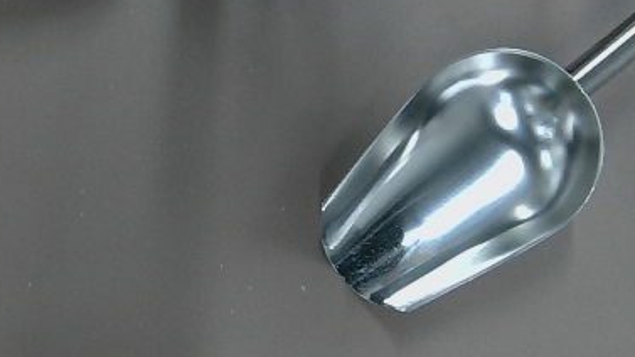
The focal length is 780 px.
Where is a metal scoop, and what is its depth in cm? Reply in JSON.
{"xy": [484, 167], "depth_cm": 39.4}
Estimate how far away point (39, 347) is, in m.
0.395
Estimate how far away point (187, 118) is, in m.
0.418
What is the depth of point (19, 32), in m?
0.422
